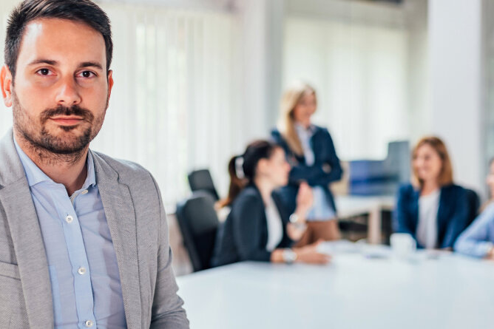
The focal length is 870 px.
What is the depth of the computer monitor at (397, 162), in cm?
657.8
